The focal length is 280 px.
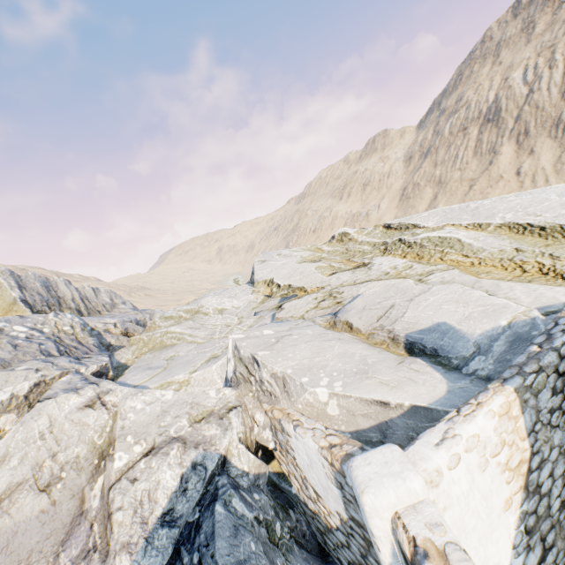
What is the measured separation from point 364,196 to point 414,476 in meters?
79.4

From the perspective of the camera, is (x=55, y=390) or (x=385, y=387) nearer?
(x=385, y=387)

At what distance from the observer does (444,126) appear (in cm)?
5991

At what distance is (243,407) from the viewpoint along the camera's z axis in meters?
6.48

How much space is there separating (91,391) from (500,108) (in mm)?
62781

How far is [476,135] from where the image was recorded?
48.6 m

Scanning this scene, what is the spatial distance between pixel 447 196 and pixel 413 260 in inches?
1676

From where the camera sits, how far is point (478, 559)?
138 inches

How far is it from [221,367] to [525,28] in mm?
82082

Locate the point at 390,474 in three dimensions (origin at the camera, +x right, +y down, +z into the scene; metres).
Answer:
(1.19, 2.11, 3.11)

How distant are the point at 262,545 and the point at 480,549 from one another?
304 centimetres

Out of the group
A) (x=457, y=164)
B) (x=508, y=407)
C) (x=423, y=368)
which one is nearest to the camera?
(x=508, y=407)

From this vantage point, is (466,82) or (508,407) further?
(466,82)

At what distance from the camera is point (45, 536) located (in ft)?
17.2

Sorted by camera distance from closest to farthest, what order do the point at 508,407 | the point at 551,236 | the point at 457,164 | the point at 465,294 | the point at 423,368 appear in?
the point at 508,407 < the point at 423,368 < the point at 465,294 < the point at 551,236 < the point at 457,164

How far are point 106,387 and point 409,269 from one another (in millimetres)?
10362

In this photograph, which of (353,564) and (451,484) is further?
(353,564)

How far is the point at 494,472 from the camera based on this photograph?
12.4ft

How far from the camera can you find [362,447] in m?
3.97

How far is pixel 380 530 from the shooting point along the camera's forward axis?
2939 mm

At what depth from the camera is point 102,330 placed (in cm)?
1620

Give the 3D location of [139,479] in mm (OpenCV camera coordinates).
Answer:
(-2628, 3615, 5176)

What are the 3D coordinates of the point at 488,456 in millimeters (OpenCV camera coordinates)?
(2746, 2323, 3764)
